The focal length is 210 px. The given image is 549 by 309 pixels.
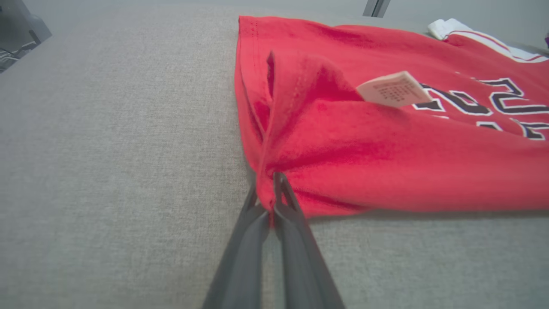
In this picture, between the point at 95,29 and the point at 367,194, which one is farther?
the point at 95,29

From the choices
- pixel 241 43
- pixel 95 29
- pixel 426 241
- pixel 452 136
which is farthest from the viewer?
pixel 95 29

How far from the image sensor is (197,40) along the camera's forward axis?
229mm

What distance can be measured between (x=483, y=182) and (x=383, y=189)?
6.6 cm

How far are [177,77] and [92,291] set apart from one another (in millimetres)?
155

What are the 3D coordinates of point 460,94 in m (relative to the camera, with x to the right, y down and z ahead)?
(0.170, -0.052, 0.188)

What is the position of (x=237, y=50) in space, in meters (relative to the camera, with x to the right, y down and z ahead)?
(-0.036, -0.097, 0.204)

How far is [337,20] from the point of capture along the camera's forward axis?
0.977 ft

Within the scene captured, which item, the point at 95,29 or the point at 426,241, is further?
the point at 95,29

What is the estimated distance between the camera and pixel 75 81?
0.176 m

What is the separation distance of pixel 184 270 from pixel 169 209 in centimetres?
3.2

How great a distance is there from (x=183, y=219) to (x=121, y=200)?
0.038m

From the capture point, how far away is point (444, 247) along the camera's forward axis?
0.378 ft

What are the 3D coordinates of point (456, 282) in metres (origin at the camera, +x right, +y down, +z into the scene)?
(0.096, 0.069, 0.107)

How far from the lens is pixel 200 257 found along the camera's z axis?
10.5cm

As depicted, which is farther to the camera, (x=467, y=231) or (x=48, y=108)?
(x=48, y=108)

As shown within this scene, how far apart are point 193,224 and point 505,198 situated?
0.601 feet

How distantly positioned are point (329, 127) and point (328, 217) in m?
0.051

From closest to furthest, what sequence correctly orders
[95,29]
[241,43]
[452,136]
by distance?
1. [452,136]
2. [241,43]
3. [95,29]

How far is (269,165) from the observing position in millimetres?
110

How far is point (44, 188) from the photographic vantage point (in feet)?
0.384

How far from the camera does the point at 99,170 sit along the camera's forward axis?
125mm

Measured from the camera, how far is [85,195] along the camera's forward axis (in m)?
0.116
